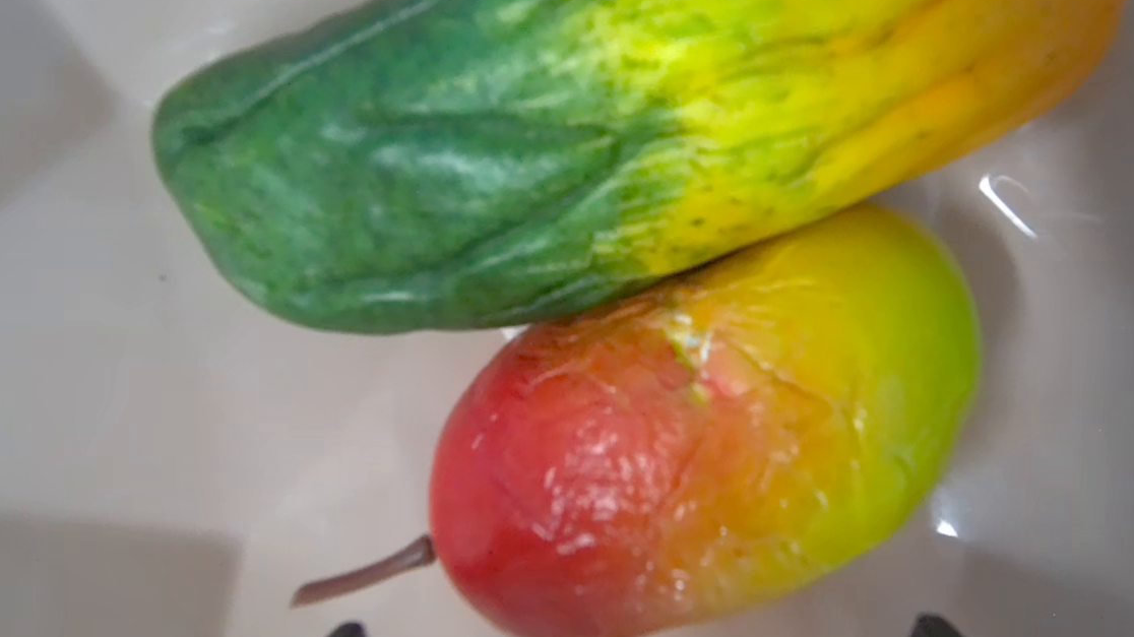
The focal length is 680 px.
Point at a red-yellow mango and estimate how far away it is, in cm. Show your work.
Location: (708, 435)
Edges: (586, 313), (700, 620)
Span in pixels = √((700 - 586)² + (620 - 313)²) = 327 px
True span ≈ 4.0 cm
Distance = focal length × true span / span in pixels = 680 × 4.0 / 327 = 8.3 cm
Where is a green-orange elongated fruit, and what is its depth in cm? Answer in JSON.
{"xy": [642, 64], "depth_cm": 7.0}
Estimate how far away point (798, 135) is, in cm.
7.3
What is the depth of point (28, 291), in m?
0.099
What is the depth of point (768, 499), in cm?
8.3
